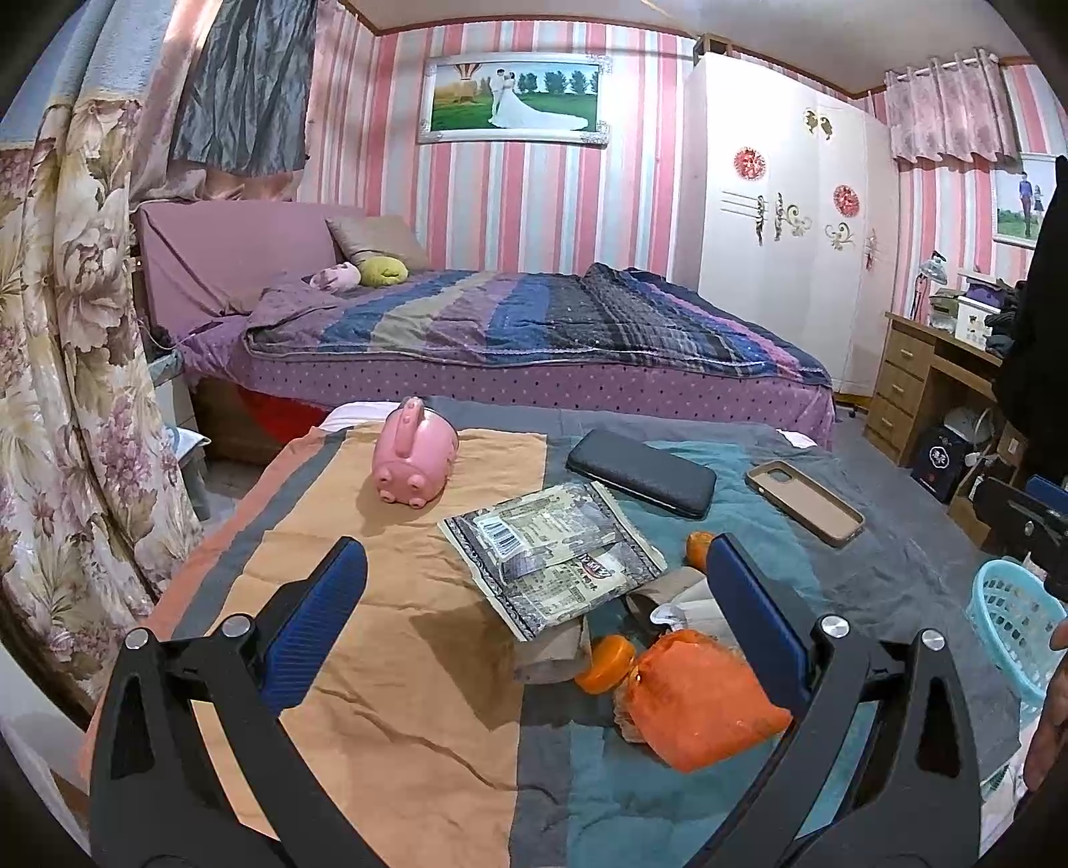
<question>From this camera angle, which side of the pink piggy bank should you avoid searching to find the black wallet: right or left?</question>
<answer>left</answer>
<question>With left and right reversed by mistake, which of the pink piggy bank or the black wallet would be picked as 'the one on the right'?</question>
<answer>the pink piggy bank</answer>
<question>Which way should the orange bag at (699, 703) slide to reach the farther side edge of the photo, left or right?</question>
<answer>left</answer>
